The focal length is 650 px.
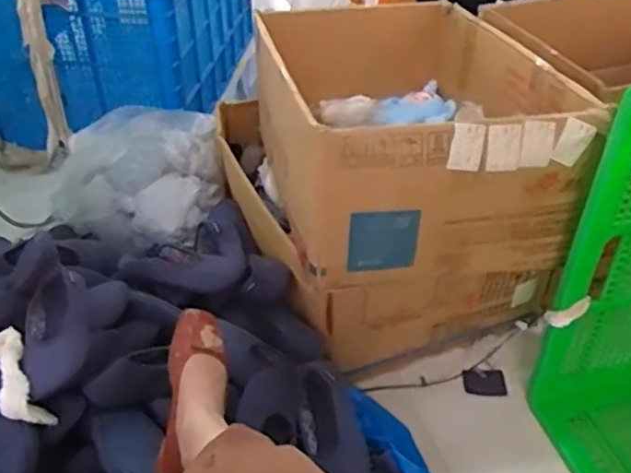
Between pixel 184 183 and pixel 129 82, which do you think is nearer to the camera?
pixel 184 183

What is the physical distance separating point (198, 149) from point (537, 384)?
93.3 cm

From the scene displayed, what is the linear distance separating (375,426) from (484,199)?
1.460 feet

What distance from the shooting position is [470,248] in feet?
3.562

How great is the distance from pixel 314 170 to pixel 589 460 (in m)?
0.730

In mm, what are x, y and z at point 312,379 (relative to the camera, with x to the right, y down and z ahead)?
(-5, 240, 1115)

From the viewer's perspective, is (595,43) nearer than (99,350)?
No

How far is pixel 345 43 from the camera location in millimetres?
1687

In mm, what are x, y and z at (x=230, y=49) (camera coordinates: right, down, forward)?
(-318, -701, 2384)

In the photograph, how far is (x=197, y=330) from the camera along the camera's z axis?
3.121ft

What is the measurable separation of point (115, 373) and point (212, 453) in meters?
0.425

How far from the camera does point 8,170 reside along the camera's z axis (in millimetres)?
1923

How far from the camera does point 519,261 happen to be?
1127 mm

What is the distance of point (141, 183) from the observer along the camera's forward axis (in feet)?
5.172

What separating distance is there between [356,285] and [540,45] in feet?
2.068

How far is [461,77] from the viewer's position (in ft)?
5.074

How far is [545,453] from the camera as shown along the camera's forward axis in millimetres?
1215

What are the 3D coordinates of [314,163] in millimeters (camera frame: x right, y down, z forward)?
(-2, -109, 961)

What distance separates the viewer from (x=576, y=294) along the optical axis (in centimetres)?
110.8

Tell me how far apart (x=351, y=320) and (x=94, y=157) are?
0.907 m

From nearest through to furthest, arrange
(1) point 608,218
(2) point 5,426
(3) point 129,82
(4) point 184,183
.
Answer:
(2) point 5,426 < (1) point 608,218 < (4) point 184,183 < (3) point 129,82

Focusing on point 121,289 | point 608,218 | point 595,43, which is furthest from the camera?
point 595,43

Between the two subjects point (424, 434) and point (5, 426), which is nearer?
point (5, 426)
